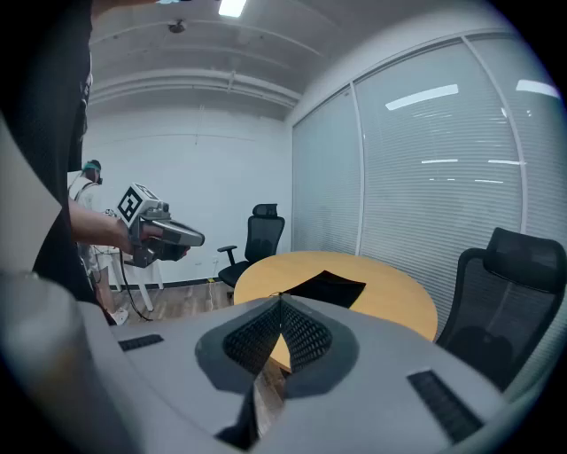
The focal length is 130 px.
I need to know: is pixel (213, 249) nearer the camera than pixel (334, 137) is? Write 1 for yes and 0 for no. 0
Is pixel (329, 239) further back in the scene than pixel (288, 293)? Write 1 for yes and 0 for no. 1
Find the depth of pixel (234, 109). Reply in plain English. From the look of it, pixel (234, 109) is 157.1 cm from the camera.
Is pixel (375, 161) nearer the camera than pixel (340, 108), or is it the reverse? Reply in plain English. Depth-wise, of pixel (375, 161) and pixel (340, 108), the nearer is pixel (375, 161).
